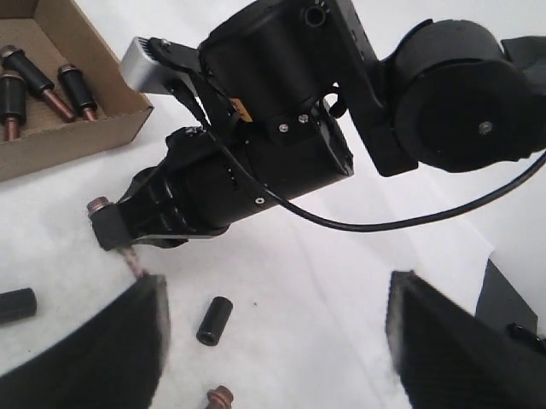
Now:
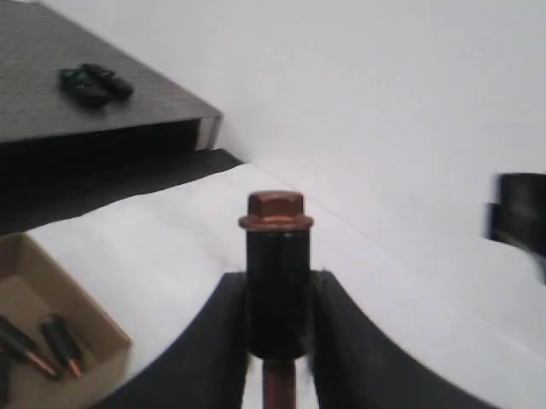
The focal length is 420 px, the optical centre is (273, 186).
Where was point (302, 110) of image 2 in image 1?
out of view
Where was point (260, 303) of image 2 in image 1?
moved
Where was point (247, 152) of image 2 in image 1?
out of view
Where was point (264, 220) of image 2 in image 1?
moved
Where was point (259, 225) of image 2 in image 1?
moved
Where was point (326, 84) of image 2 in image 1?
out of view
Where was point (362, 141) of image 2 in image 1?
out of view
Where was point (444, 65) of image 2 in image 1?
out of view
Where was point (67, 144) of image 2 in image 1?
out of view
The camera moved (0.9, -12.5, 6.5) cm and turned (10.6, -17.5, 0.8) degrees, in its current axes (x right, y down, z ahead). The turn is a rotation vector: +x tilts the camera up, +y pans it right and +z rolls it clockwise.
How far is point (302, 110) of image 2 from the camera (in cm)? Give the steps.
Match in image 1: out of view, so can't triangulate
Depth ≈ 58.0 cm
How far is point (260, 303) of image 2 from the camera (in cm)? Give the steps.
Match in image 1: it moved, so can't triangulate
Depth ≈ 10.3 cm
